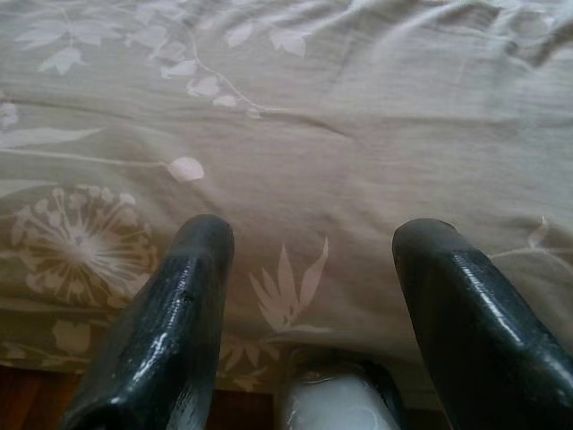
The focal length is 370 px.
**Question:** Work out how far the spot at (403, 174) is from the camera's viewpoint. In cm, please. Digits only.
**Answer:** 23.9

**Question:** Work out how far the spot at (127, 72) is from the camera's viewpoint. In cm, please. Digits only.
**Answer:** 26.6

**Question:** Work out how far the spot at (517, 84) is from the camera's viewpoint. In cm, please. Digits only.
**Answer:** 29.3

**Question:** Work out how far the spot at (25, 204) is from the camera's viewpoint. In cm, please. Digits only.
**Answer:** 21.7

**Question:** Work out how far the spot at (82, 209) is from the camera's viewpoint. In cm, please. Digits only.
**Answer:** 21.8

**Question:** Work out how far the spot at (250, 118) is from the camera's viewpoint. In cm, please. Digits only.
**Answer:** 25.2

